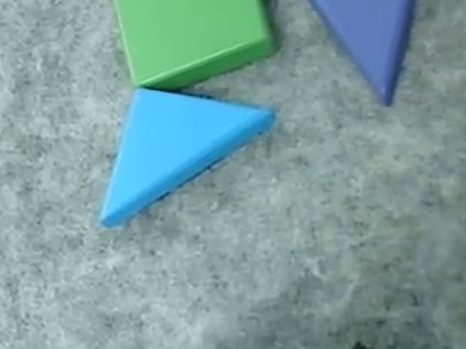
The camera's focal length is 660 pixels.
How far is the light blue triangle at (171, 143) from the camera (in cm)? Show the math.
True span ~ 2.5 cm
Edge pixels: (137, 89), (193, 178)
Apparent span = sqrt((193 - 137)**2 + (178 - 89)**2) = 105 px
Distance = focal length * true span / apparent span = 660 * 2.5 / 105 = 15.7 cm
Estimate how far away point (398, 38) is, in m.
0.14
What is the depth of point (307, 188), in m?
0.15
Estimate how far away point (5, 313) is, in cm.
16.0
